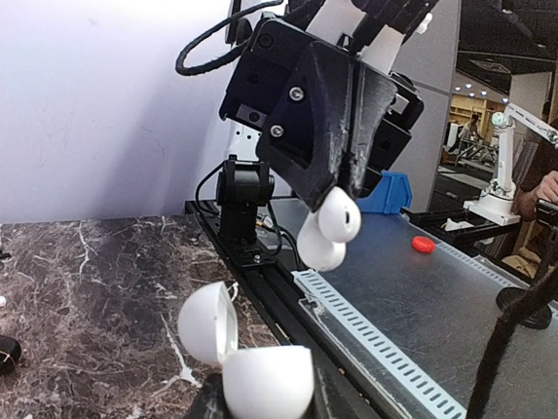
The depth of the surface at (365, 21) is 14.1 centimeters.
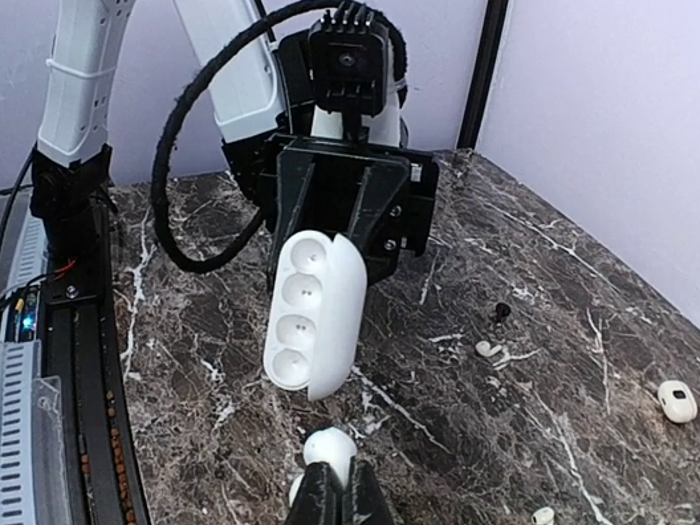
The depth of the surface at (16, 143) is 54.7 centimeters.
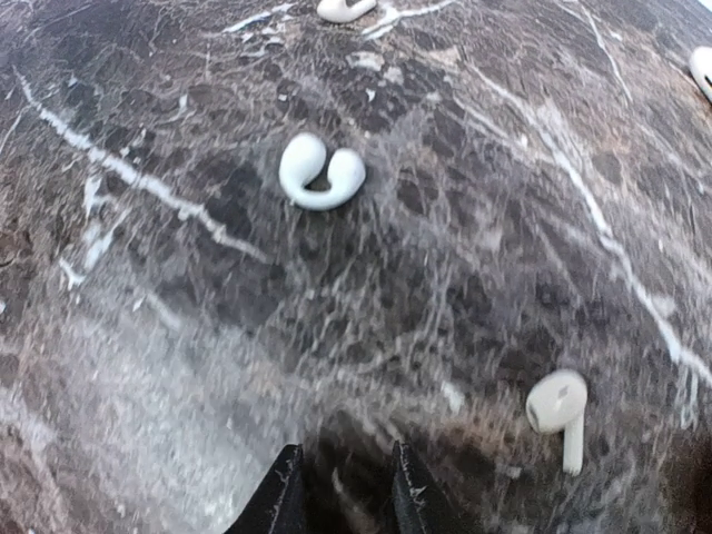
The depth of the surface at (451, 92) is 14.0 centimeters.
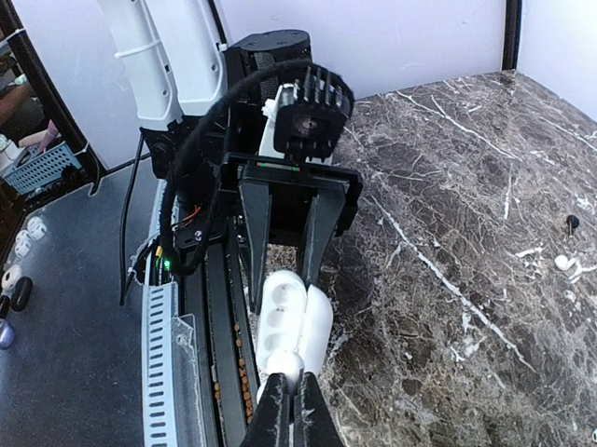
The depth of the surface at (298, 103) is 14.3 centimeters.
